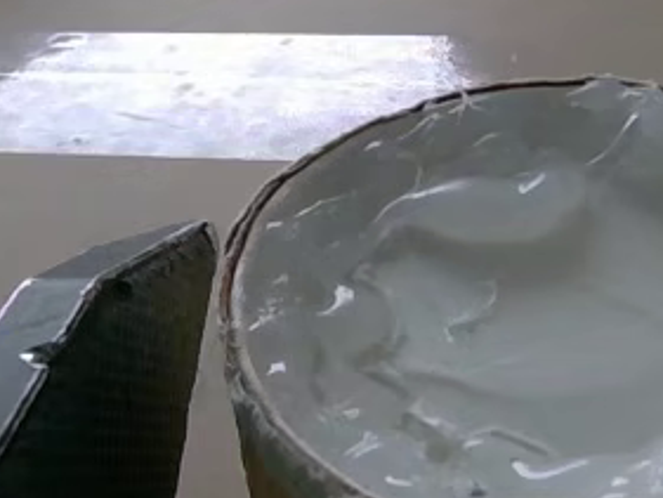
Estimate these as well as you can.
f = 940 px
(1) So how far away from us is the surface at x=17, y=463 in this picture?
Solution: 6.6 cm
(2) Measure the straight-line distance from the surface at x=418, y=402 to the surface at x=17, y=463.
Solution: 2.9 cm
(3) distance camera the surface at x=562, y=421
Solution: 7.2 cm
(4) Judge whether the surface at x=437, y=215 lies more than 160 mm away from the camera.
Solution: no
